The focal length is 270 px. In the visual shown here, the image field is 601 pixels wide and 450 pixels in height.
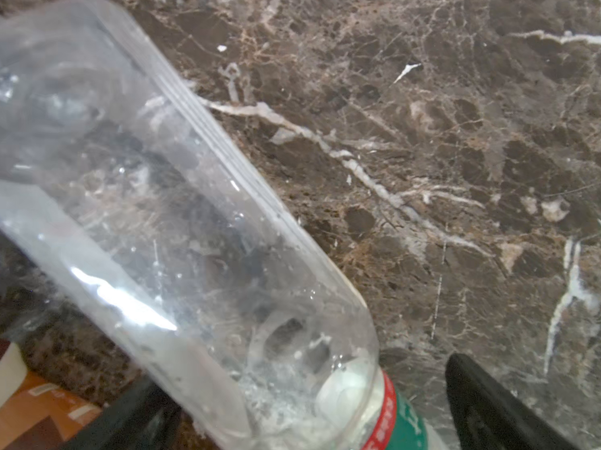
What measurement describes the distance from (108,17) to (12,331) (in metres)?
0.15

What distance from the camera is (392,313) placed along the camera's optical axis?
0.14 metres

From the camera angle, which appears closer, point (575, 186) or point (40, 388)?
point (40, 388)

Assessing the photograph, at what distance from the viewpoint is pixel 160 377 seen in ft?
0.30

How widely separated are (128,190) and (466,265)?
17.9 centimetres

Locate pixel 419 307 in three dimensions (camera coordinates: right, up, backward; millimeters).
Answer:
(63, -40, -140)

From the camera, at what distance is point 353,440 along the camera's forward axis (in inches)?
3.48

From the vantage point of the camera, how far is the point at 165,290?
0.14 meters

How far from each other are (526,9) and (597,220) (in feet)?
0.40

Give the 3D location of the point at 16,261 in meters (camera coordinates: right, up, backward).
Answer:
(-0.136, -0.016, -0.139)

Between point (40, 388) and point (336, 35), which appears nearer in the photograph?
point (40, 388)

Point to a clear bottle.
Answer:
[139, 187]

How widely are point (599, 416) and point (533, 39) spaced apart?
0.20 metres

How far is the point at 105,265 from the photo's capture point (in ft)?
0.45

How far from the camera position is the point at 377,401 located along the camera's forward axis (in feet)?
0.30

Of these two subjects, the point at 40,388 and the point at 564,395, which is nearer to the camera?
the point at 40,388

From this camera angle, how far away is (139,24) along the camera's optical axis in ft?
0.48

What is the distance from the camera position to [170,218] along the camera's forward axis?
0.461ft
